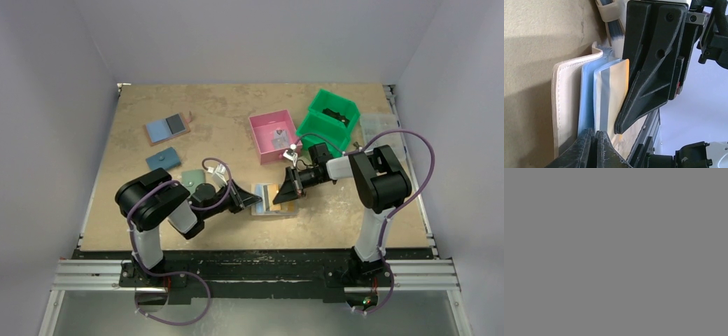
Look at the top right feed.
Estimate depth: the beige bifold card holder at [564, 109]. Report lengths in mm. Use a full sentence. -> The beige bifold card holder at [564, 109] is at a depth of 139 millimeters.
Which way is the beige bifold card holder at [564, 109] from the fingertips, left or right, and how far in mm? Use a full sentence. -> The lateral shift required before the jaws line up with the beige bifold card holder at [564, 109] is 21 millimeters left.
